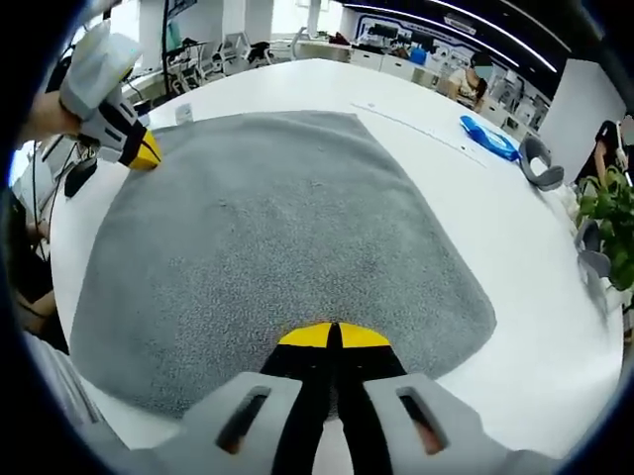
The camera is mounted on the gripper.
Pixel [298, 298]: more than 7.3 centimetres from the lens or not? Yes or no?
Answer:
Yes.
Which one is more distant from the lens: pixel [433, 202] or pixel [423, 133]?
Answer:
Pixel [423, 133].
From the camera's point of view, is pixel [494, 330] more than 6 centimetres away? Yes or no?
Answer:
Yes.
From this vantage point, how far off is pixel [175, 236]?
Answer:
About 13.7 centimetres.
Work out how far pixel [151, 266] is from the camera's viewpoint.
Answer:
About 11.8 centimetres.
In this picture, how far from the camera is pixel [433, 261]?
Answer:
About 14.9 centimetres.
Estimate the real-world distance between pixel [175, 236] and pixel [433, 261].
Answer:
About 20.7 centimetres.
